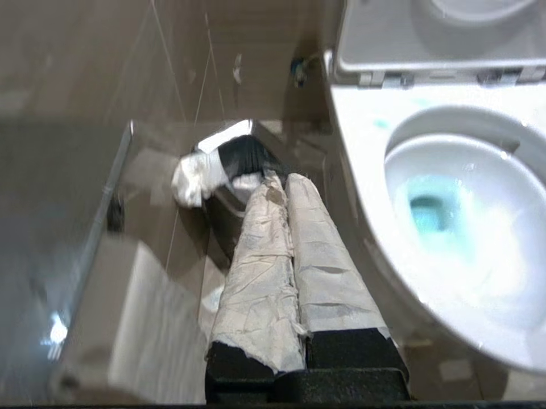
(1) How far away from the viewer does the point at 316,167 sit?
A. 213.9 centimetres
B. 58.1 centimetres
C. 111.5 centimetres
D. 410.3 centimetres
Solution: C
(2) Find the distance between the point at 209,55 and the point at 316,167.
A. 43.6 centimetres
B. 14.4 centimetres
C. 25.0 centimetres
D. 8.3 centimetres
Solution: A
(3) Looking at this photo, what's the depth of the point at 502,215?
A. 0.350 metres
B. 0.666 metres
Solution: B
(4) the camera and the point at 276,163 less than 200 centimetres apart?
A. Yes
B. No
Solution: A
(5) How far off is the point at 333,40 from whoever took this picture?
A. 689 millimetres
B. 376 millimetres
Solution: A
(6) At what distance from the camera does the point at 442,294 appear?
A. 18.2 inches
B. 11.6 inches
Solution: A
